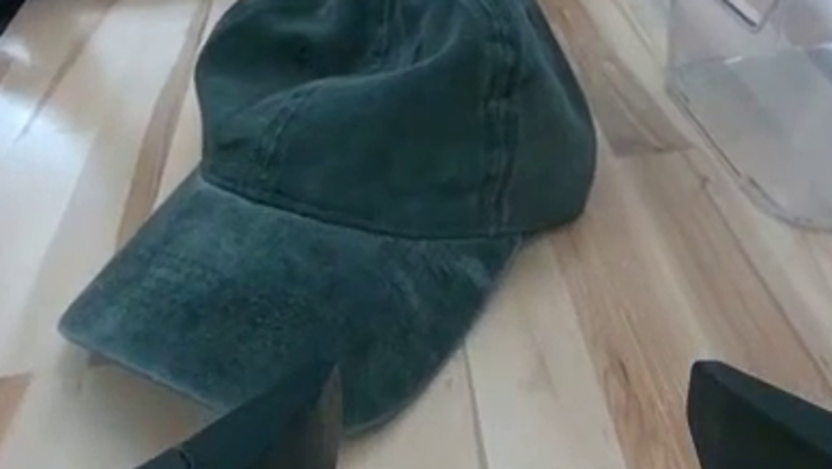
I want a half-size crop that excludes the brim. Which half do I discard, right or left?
left
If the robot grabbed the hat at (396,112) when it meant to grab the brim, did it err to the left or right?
right
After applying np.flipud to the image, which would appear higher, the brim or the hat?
the brim
